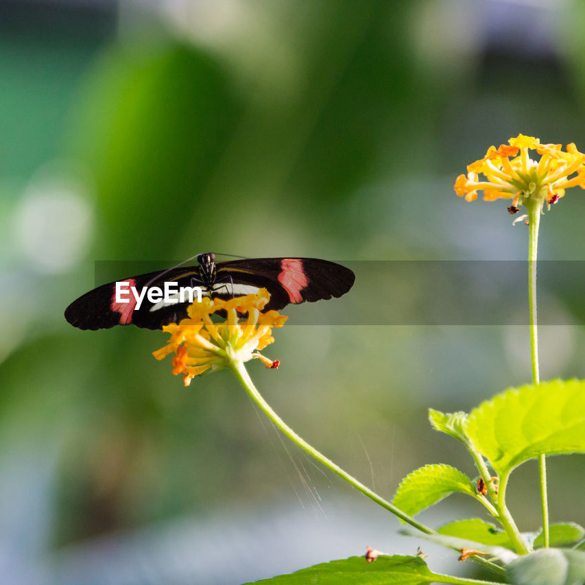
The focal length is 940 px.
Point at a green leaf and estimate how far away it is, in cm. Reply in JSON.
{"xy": [560, 419], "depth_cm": 18.5}
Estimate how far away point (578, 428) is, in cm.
18.6
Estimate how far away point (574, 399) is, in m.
0.181
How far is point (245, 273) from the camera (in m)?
0.230
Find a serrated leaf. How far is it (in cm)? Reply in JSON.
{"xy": [363, 572], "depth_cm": 20.4}
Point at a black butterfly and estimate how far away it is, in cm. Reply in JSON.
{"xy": [210, 284], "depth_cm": 22.2}
